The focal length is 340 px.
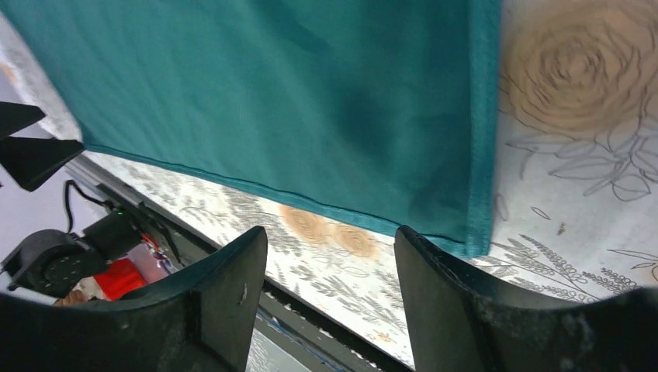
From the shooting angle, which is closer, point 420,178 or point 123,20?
point 420,178

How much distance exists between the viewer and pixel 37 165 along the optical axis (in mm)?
384

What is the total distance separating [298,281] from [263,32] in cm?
20.4

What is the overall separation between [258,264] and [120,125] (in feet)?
0.96

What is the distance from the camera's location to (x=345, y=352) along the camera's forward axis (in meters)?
0.31

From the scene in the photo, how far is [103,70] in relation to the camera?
28.7 cm

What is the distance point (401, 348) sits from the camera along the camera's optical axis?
247 mm

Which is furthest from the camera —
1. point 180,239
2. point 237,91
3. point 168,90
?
point 180,239

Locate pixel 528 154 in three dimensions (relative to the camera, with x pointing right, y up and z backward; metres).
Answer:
(0.068, 0.012, -0.115)

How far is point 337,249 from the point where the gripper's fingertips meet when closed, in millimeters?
78

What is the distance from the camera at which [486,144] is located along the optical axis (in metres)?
0.12

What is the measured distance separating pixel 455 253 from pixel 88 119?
1.404 feet

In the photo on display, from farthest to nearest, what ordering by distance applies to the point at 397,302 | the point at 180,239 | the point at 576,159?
the point at 180,239 > the point at 397,302 > the point at 576,159

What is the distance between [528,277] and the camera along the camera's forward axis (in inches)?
5.69

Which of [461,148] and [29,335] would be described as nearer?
[29,335]

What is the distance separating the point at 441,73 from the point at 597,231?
3.06 inches

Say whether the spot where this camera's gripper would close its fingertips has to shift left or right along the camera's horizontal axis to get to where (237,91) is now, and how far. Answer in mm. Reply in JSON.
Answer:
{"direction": "left", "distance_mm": 53}

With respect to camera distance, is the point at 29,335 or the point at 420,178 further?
the point at 420,178

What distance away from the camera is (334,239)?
219 mm

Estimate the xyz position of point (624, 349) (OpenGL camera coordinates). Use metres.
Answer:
(0.031, -0.017, -0.036)

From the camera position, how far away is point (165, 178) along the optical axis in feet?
1.14

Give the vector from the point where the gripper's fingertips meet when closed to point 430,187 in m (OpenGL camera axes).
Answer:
(0.044, 0.019, 0.002)

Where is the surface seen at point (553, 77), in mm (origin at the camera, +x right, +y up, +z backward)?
(66, 34, -99)

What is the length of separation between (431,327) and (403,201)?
75 millimetres

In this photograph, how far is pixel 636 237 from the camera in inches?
4.31

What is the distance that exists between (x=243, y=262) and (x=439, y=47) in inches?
3.81

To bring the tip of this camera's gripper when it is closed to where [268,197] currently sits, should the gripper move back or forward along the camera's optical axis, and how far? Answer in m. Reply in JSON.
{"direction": "forward", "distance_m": 0.085}
